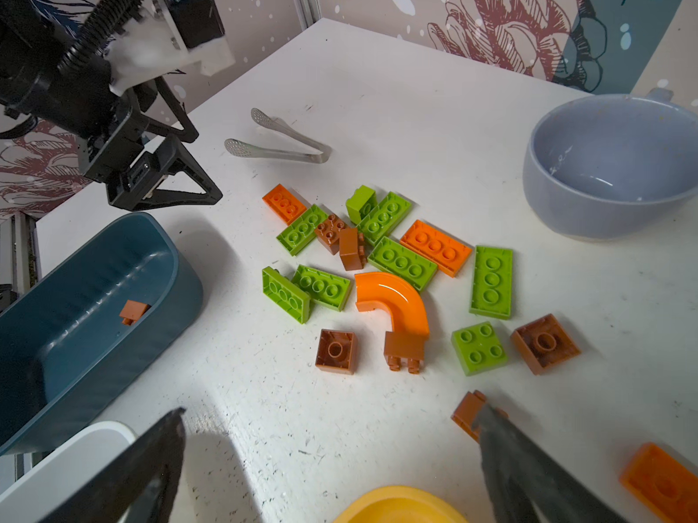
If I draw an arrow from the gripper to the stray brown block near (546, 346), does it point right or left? right
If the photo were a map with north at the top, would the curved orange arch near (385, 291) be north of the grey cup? no
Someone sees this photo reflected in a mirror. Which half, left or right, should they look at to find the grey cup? left
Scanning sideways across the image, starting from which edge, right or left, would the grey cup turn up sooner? right
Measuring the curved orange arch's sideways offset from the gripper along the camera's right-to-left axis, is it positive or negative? negative
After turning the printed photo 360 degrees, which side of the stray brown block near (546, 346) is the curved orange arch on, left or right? left
